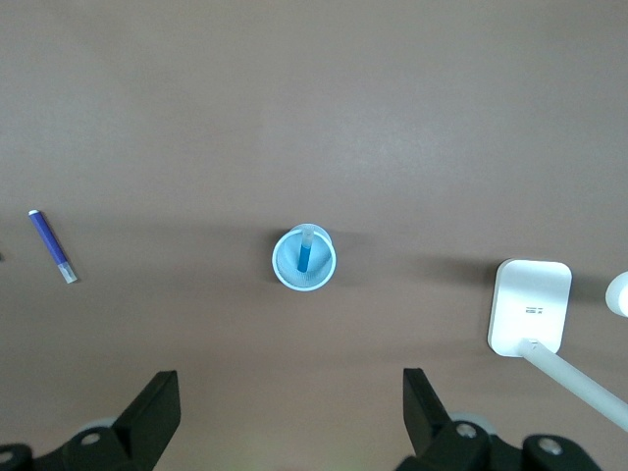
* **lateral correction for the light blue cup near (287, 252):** left
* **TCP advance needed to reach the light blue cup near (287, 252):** 17.3 in
